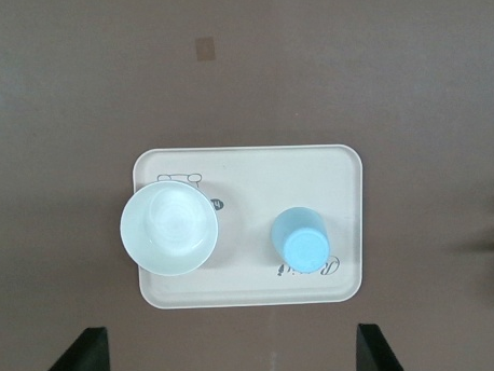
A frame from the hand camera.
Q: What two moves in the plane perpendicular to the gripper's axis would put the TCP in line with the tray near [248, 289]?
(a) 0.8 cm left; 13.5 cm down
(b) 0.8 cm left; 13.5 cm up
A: a
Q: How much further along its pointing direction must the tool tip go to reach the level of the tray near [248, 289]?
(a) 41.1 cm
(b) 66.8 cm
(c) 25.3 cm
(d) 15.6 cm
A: a
